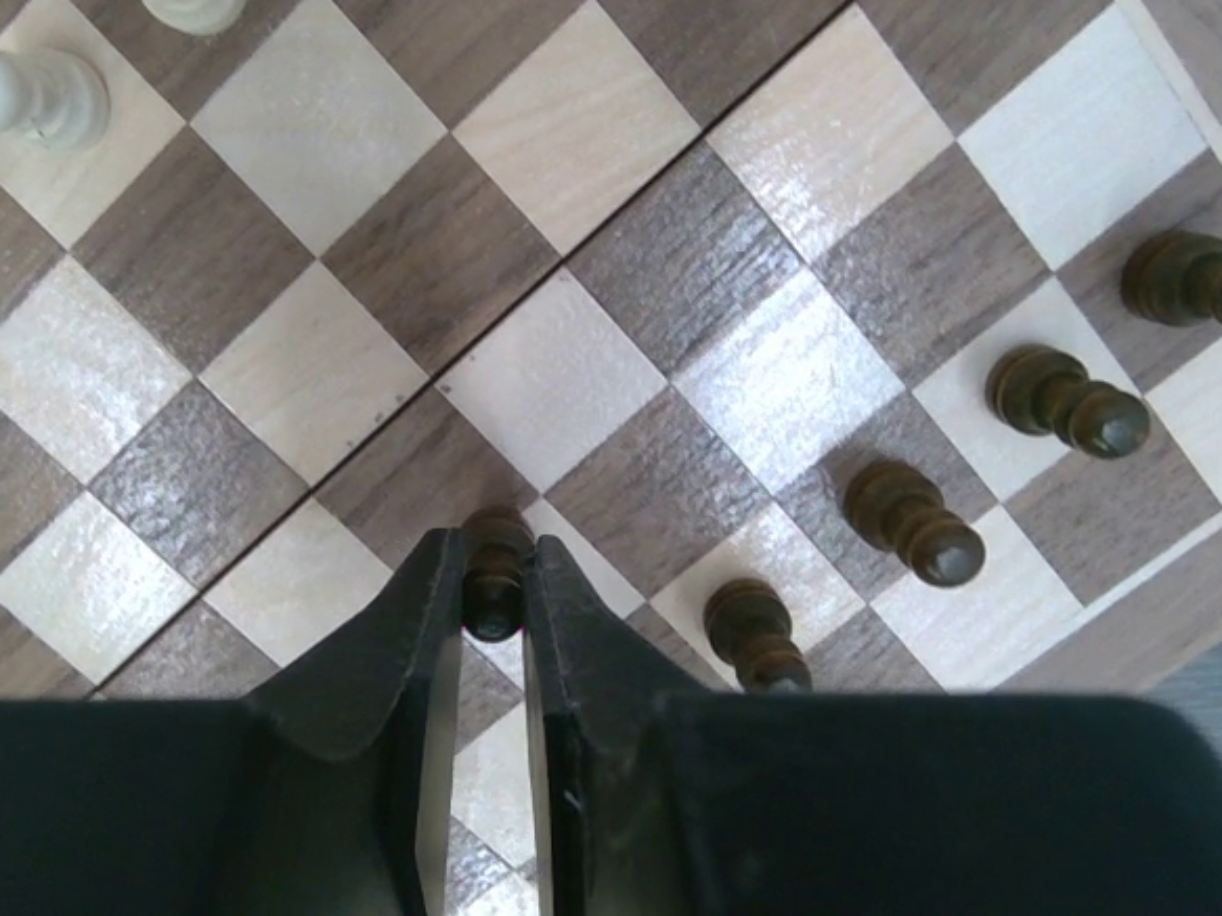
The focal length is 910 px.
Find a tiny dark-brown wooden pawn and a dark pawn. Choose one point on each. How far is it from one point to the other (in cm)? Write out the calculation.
Tiny dark-brown wooden pawn: pixel (1051, 401), depth: about 14.5 cm
Dark pawn: pixel (1193, 284), depth: about 14.2 cm
Offset in the image plane: about 2.8 cm
Depth offset = 14.5 - 14.2 = 0.3 cm
Total distance = sqrt(offset in the image plane^2 + depth offset^2) = sqrt(2.8^2 + 0.3^2) = 2.8 cm
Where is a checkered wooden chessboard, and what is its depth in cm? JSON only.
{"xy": [581, 231], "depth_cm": 15.2}
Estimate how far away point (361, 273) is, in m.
0.15
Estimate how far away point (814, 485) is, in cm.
16.6
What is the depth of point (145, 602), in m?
0.17
